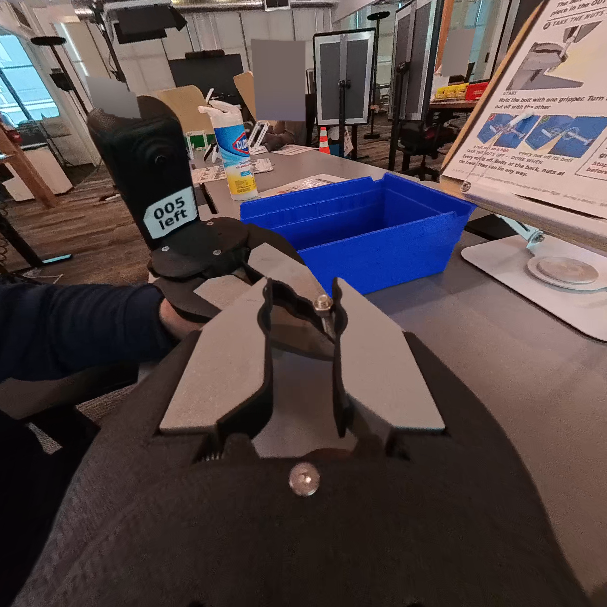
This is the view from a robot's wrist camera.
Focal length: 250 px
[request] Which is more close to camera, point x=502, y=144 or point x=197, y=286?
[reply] point x=197, y=286
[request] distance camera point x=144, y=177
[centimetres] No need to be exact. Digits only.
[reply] 15
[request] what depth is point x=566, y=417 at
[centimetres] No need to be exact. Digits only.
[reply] 22
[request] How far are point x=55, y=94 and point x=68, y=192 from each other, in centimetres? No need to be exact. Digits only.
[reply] 194
